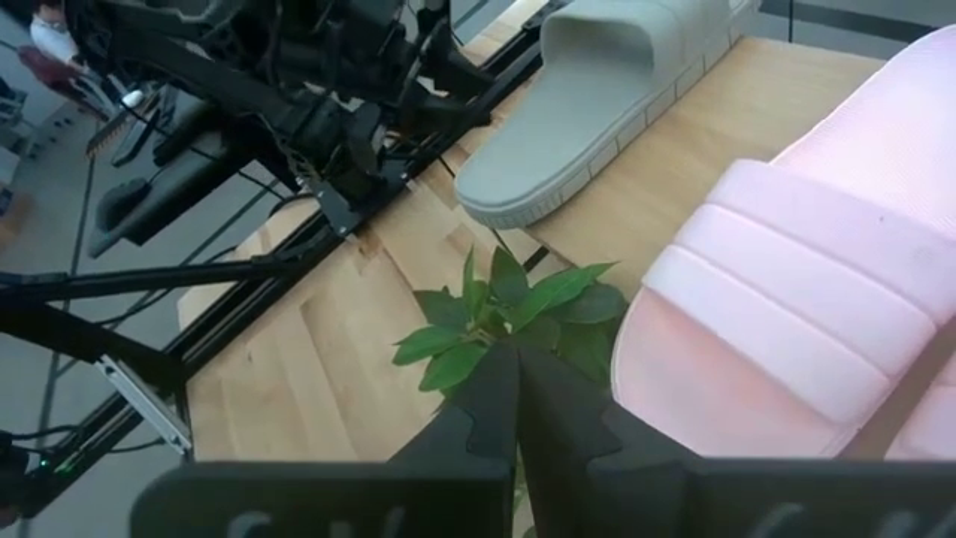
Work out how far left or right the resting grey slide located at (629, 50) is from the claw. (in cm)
Around 8.3 centimeters to the right.
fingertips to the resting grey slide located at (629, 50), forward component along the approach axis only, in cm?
22.2 centimeters in the pointing direction.
